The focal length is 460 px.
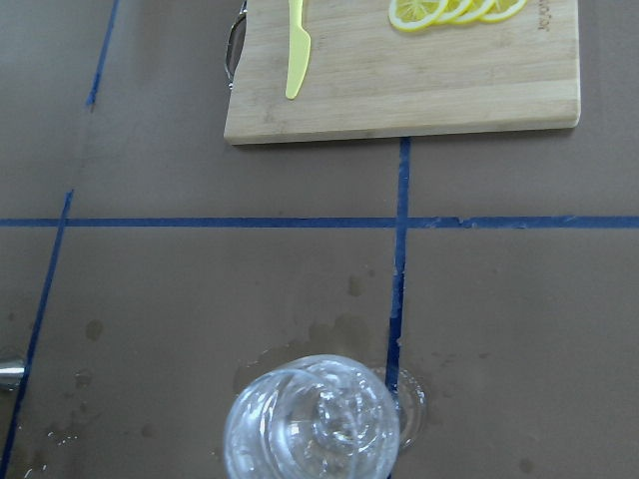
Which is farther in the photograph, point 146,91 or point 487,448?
point 146,91

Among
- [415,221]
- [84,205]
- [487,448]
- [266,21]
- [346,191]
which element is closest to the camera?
[487,448]

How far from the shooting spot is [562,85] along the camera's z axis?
381 mm

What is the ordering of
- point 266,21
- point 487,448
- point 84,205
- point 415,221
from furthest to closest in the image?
point 84,205 → point 266,21 → point 415,221 → point 487,448

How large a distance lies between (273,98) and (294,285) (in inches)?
7.64

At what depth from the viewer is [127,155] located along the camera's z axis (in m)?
0.540

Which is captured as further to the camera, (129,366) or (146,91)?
(146,91)

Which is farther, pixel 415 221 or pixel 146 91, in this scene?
pixel 146 91

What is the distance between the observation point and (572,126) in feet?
1.250

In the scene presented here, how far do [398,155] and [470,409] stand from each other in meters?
0.227

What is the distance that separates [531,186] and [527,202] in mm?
14

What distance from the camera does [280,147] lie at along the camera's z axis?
18.69 inches

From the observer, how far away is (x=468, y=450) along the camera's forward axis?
34.9cm

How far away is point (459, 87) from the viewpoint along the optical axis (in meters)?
0.410

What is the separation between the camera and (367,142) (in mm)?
444

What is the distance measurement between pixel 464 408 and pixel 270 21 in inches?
16.83

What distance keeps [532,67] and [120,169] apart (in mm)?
444

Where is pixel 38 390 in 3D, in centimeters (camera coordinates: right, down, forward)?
(-30.2, 16.3, 49.2)

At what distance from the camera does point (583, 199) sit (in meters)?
0.369

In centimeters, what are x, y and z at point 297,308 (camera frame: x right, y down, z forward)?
(-2.2, 6.5, 42.2)

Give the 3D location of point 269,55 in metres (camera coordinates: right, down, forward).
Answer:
(-0.055, -0.193, 0.488)

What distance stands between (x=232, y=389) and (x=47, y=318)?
247 mm

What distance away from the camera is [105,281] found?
0.501 metres
